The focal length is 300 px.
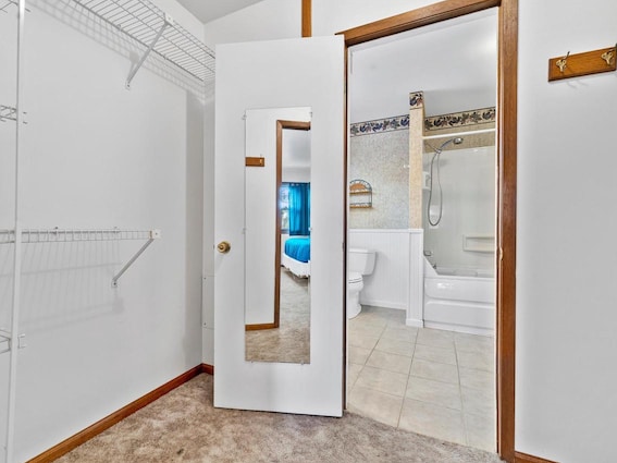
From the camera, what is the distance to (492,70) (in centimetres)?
297

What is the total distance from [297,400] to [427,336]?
5.81 feet

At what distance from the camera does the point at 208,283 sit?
207cm

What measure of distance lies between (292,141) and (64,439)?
1.77 m

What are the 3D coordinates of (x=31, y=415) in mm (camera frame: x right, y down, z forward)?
(-1125, 744, 1162)

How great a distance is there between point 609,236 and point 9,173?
7.63 feet

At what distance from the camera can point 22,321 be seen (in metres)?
1.14

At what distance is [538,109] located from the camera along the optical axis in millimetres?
1312

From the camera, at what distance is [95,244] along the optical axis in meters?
1.42

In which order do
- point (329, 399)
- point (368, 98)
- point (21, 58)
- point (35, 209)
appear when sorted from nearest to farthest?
point (21, 58), point (35, 209), point (329, 399), point (368, 98)

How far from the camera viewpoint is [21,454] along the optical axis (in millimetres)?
1133

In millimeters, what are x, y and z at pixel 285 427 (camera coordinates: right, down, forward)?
(-119, 991, 1514)

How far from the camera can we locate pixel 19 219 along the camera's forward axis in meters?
0.80

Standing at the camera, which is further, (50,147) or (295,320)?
(295,320)

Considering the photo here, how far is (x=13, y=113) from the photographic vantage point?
1072 mm

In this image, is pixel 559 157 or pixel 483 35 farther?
pixel 483 35

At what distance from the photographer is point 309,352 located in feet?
5.33

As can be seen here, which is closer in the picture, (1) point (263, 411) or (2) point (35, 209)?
(2) point (35, 209)

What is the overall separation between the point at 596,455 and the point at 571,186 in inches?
41.4

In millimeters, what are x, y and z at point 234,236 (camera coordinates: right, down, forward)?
(-422, 31, 1677)

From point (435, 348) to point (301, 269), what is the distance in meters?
1.70

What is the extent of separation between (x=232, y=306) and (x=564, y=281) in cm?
154

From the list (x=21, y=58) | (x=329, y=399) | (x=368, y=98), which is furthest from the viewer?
(x=368, y=98)
